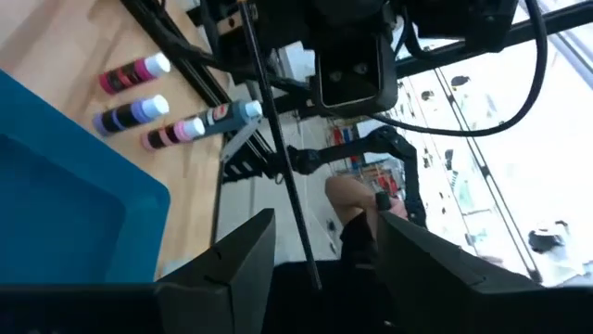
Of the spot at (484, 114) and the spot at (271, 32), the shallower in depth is the spot at (271, 32).
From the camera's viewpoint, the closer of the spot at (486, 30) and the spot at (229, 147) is the spot at (486, 30).
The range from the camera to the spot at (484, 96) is 3813 millimetres.
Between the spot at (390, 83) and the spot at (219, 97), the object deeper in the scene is the spot at (219, 97).
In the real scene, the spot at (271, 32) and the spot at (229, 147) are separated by 567 millimetres, point to point.
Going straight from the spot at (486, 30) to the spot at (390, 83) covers 81 millimetres.
